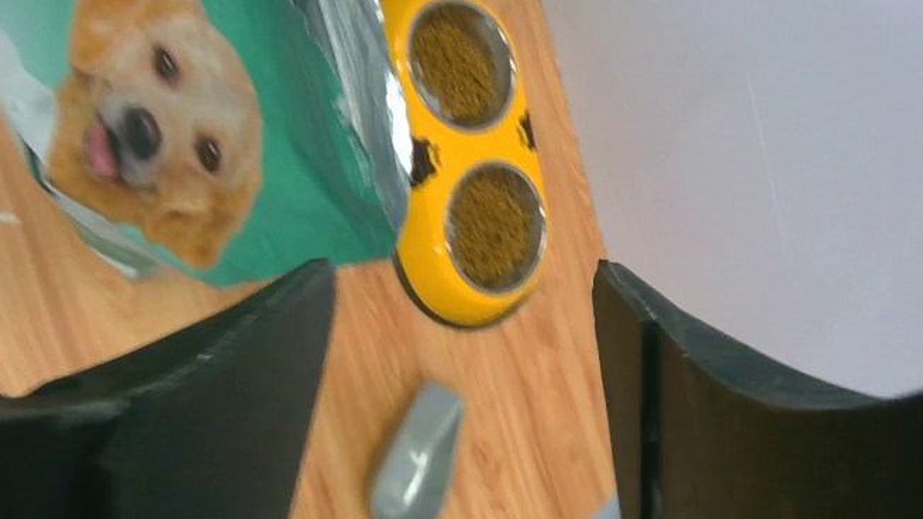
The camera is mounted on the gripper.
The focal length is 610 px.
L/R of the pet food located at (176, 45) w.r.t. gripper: left
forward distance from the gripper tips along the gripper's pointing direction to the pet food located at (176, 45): 10.7 cm
